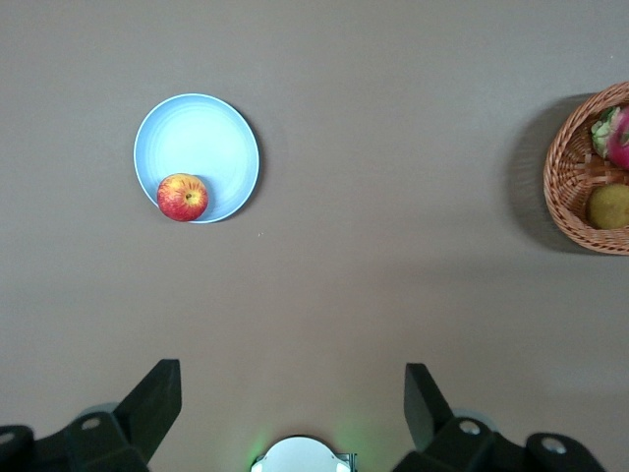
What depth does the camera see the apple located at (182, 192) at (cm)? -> 57.2 cm.
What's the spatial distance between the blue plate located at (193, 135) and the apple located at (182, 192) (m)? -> 0.100 m.
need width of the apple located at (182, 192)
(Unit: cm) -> 7.3 cm.
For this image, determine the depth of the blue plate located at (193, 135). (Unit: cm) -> 60.3 cm.
